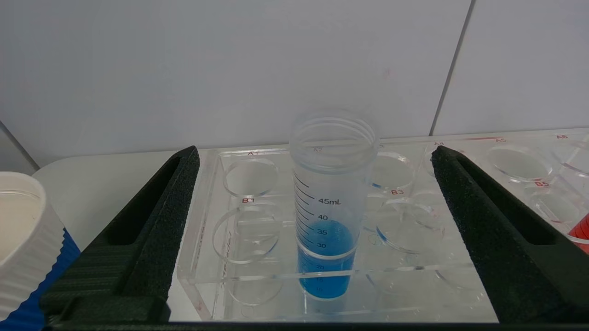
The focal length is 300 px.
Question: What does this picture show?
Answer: A clear graduated tube with blue liquid stands in a transparent rack between two black gripper fingers, with a white-capped item at the left edge and something red at the right edge.

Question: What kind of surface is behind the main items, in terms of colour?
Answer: A plain white or light grey surface

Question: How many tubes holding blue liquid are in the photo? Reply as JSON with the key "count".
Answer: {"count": 1}

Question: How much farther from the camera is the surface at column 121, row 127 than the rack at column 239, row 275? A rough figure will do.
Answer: Something like 9 centimetres.

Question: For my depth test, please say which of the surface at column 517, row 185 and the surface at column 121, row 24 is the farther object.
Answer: the surface at column 517, row 185

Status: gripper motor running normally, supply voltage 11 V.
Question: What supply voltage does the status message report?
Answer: 11 V

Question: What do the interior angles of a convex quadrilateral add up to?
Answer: They add up to 360 degrees.

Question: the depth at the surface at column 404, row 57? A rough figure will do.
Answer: I'd estimate 25 centimetres.

